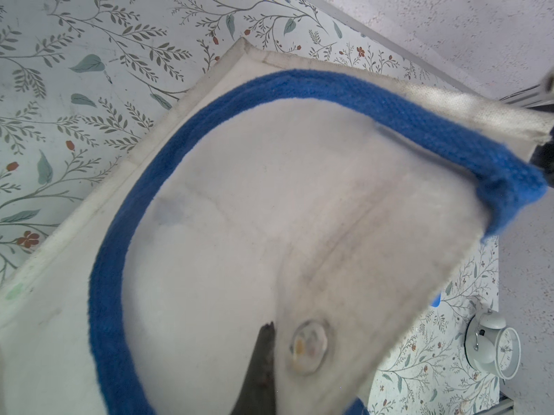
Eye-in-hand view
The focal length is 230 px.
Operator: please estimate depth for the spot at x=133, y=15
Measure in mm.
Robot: 275 millimeters.
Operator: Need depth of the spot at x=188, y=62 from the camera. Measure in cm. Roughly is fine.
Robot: 30 centimeters.
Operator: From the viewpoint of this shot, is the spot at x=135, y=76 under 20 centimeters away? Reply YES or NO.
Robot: NO.
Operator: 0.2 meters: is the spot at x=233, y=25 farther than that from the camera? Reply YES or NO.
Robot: YES.
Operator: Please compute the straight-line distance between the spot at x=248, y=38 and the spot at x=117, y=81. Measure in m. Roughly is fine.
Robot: 0.18 meters.
